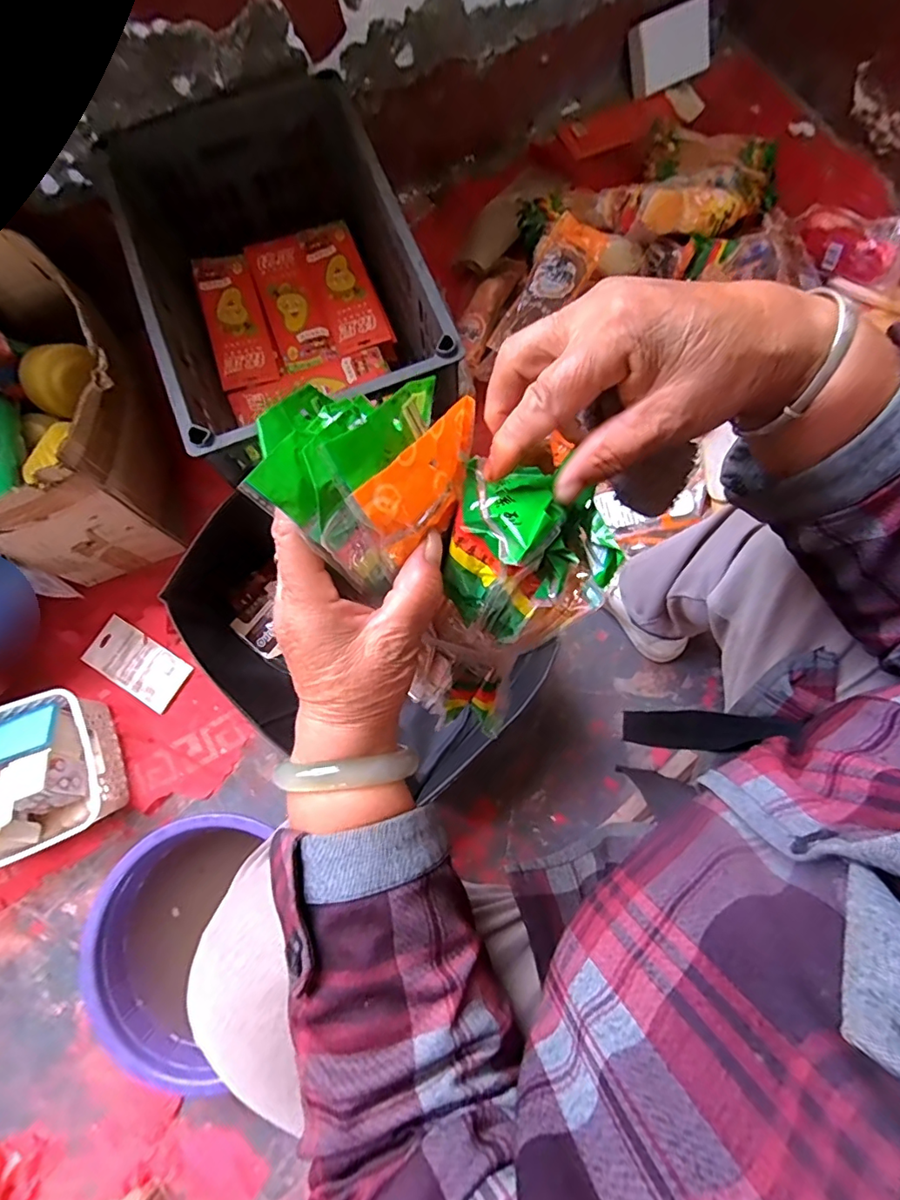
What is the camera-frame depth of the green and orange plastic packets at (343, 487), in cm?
24.5
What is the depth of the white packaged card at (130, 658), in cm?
80.2
